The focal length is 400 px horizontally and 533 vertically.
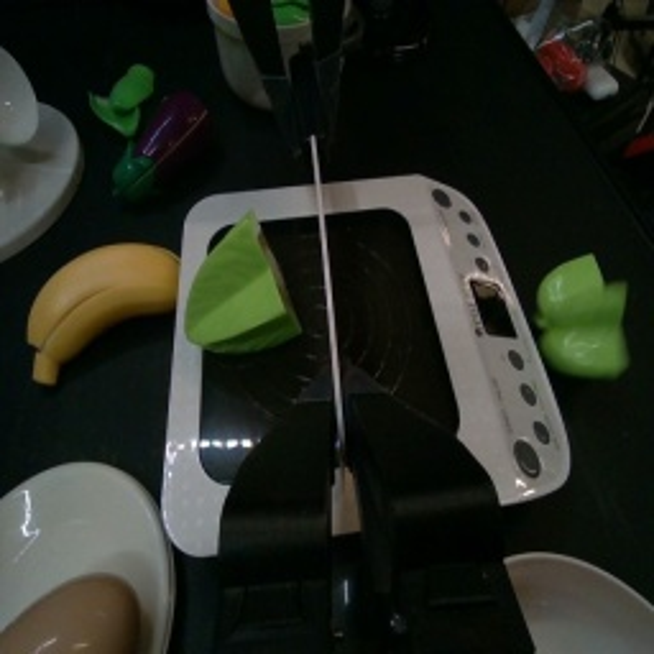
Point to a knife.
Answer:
[330,297]

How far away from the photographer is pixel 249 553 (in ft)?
0.230

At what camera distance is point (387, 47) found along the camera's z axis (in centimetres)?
38.6

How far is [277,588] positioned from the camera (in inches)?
2.77

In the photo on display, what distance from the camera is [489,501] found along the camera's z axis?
0.238ft

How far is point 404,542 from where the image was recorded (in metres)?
0.071

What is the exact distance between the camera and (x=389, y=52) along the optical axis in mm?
387
